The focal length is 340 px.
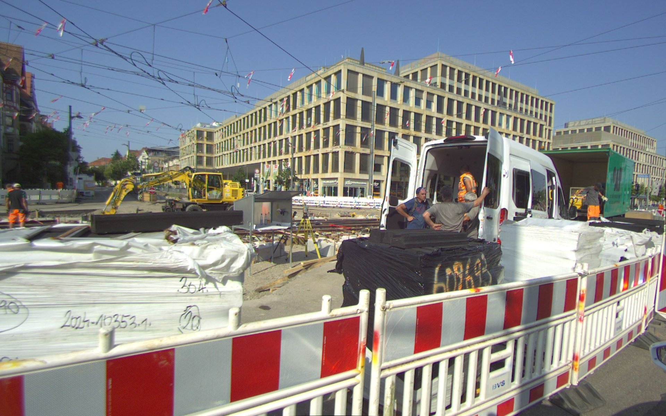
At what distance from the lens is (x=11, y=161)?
5056 centimetres

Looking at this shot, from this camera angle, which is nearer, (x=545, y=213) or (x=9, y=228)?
(x=545, y=213)

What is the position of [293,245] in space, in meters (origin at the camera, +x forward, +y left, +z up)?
(12.77, 1.58, -1.24)

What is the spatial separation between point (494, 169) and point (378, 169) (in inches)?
1876

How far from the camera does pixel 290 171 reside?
50737 mm

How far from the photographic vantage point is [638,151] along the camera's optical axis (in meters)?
4.65

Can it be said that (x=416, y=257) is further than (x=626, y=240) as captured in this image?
No

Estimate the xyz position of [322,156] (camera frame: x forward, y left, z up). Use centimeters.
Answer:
(5299, 197, 808)

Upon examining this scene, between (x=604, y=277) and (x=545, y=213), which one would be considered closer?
(x=604, y=277)

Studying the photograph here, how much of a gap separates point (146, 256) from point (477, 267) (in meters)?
2.10

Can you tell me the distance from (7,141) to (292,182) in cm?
4294

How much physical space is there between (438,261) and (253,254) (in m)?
8.56

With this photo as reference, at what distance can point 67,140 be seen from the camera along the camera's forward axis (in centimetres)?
4996

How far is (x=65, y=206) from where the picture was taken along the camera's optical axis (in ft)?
72.9

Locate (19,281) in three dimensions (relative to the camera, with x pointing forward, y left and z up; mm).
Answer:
(5644, 5222, -1122)

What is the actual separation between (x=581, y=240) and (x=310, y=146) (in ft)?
170

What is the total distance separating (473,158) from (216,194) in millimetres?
17720

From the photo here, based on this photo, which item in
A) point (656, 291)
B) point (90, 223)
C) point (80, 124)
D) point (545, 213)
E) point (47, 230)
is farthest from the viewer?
point (80, 124)

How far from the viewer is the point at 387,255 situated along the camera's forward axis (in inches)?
86.8

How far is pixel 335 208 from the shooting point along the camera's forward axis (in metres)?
34.3

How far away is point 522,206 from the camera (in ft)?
21.6

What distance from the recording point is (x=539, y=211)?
7.23 meters

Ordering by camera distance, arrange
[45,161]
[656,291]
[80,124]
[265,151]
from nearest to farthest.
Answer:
[656,291] < [80,124] < [45,161] < [265,151]
